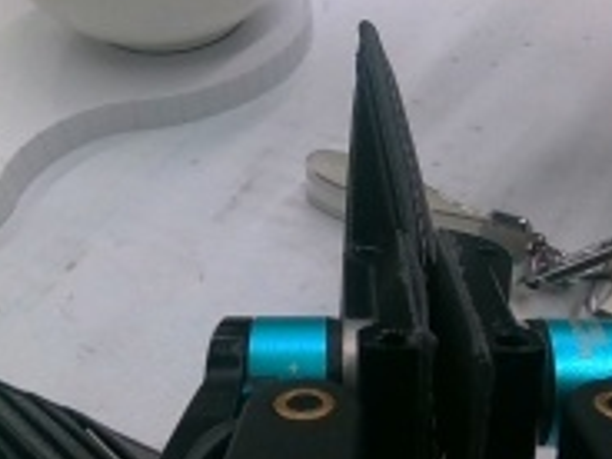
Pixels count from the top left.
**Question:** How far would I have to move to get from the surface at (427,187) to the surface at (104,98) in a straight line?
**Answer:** approximately 14.4cm

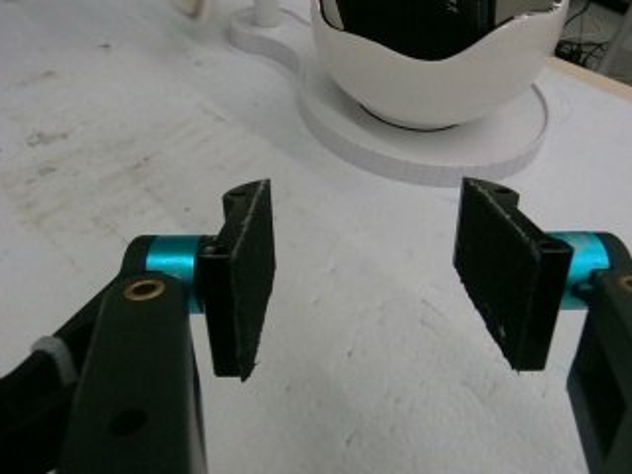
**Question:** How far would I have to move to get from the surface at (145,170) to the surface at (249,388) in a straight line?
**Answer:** approximately 13.8cm

